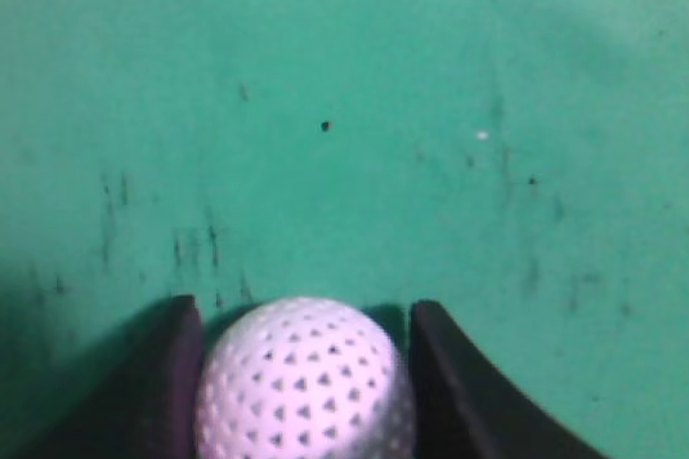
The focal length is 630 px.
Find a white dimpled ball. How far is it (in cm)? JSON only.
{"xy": [308, 406], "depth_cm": 9.9}
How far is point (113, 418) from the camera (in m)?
0.077
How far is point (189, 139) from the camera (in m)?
0.125
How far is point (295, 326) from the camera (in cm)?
10.9
